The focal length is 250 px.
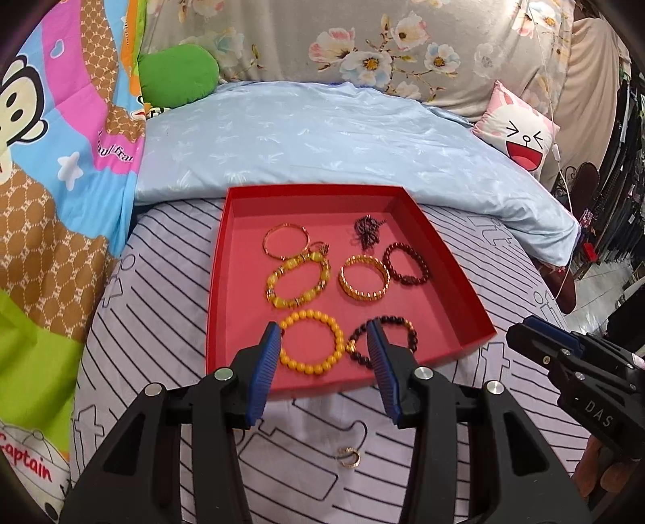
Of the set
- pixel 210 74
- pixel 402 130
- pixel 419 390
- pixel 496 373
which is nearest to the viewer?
pixel 419 390

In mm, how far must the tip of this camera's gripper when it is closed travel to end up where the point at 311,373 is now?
83

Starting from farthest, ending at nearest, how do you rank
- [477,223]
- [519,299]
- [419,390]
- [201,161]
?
[477,223]
[201,161]
[519,299]
[419,390]

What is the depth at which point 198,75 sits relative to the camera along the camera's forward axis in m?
0.615

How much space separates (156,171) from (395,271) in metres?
0.390

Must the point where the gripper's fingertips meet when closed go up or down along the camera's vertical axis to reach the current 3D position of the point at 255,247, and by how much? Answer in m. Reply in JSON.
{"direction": "up", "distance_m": 0.052}

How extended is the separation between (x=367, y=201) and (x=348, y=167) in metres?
0.081

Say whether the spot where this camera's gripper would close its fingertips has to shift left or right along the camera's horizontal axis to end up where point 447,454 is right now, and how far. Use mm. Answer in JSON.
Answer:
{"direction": "right", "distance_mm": 31}

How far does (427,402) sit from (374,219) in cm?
29.0

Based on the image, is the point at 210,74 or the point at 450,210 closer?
the point at 450,210

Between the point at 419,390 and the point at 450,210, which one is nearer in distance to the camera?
the point at 419,390

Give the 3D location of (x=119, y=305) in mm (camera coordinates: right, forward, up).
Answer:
(-224, 203, -48)

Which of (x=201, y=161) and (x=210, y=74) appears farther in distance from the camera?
(x=210, y=74)

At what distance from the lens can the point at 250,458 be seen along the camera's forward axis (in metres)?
0.141

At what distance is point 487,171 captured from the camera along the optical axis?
526mm

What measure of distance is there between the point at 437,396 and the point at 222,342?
0.179 meters

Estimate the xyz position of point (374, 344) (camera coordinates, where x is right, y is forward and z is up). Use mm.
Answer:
(23, 105, -37)

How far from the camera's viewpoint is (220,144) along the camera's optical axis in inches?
15.40

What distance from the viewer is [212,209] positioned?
0.325 m

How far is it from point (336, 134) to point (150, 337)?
0.484m

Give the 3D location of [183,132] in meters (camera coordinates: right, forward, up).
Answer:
(-0.307, 0.430, 0.286)

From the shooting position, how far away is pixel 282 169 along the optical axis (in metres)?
0.346

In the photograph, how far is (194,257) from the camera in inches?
10.43

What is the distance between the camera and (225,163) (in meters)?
0.341

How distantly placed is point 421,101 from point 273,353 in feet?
4.039

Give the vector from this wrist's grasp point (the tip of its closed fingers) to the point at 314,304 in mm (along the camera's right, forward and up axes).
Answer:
(-8, 112, -7)

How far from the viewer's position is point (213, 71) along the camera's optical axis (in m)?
0.673
